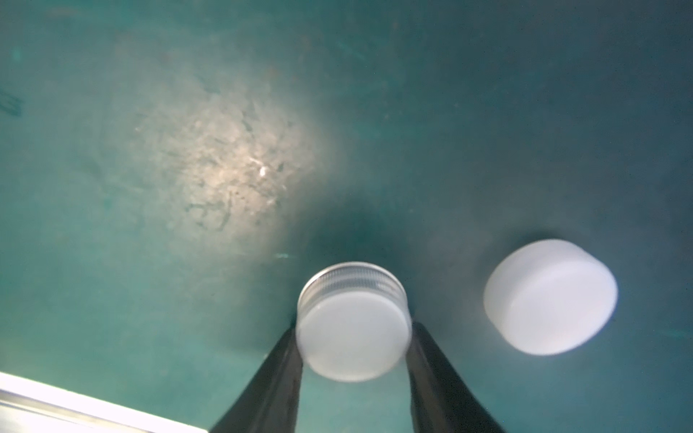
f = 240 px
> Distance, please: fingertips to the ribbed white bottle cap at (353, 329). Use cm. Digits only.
2.1
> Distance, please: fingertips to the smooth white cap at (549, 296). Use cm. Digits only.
7.0
